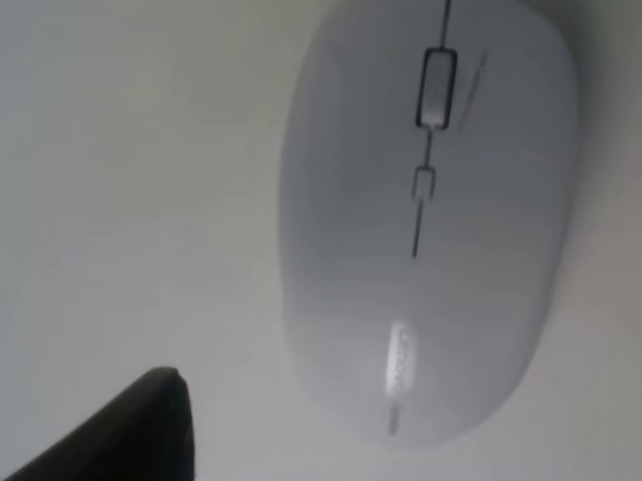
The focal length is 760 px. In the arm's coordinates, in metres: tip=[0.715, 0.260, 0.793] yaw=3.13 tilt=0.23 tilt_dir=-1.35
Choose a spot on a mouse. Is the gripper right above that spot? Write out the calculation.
Mouse: at (425, 206)
Where the gripper would land: (430, 330)
Gap right in the picture ≈ -0.001 m
Gap up in the picture ≈ 0.025 m
Picture right, in the arm's axes = (cos(yaw), sin(yaw)) = (cos(3.13), sin(3.13)) = (-1.000, 0.012)
Picture up, in the arm's axes = (-sin(yaw), cos(yaw)) = (-0.012, -1.000)
Move = gap right × picture right + gap up × picture up = -0.001 × (-1.000, 0.012) + 0.025 × (-0.012, -1.000) = (0.001, -0.025) m
Goal = tip + move = (0.715, 0.260) + (0.001, -0.025) = (0.716, 0.235) m
Distance to move = √(0.001² + (-0.025)²) = 0.025 m
Lined up (within 0.02 m)? 0.025 ≥ 0.02, so no
